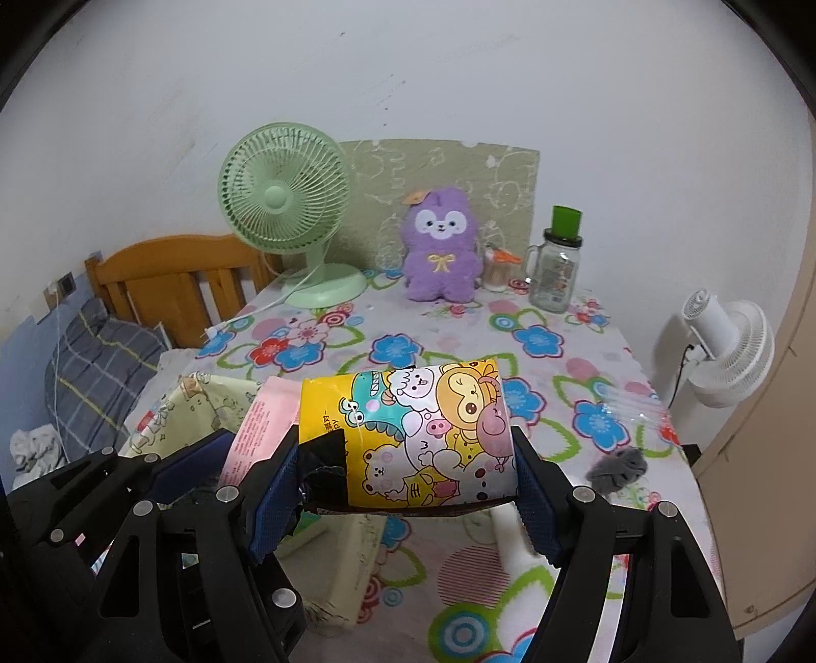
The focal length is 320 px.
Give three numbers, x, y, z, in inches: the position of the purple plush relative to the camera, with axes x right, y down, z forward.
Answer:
2.5, -5.5, 20.3
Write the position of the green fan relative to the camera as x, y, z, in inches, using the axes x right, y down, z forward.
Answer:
-6.6, -9.4, 14.6
